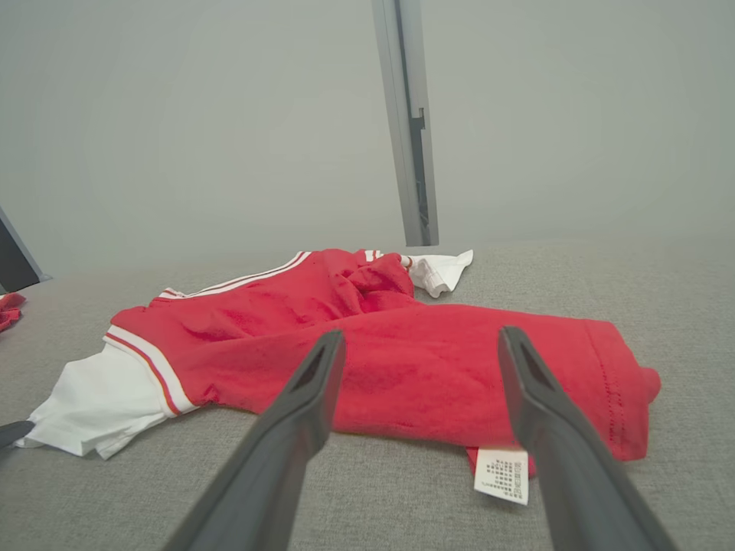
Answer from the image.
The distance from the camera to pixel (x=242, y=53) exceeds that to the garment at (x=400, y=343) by 0.46 m.
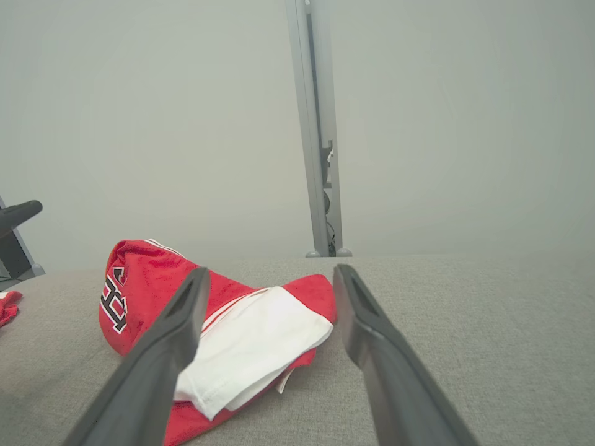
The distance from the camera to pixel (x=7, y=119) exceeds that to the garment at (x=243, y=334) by 0.52 m.
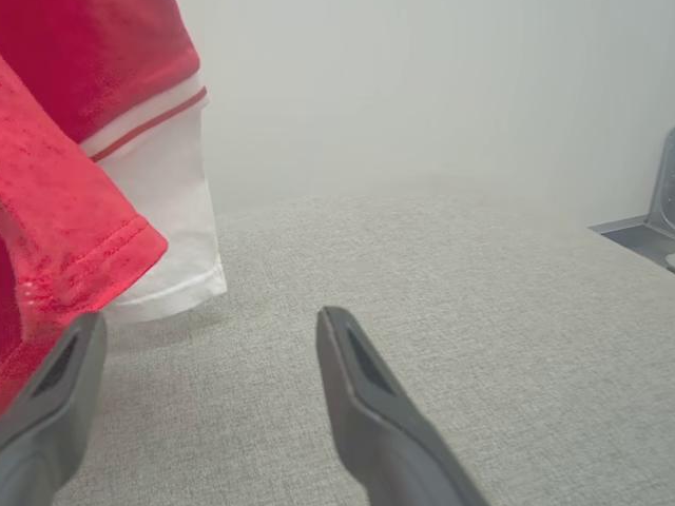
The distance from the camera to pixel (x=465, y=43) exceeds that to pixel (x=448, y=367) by 0.50 m.
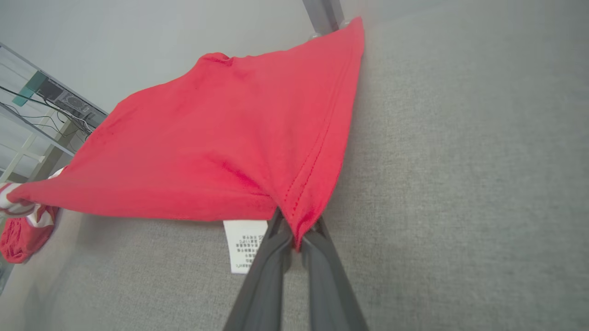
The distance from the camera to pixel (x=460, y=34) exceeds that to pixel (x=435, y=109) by 0.03 m.
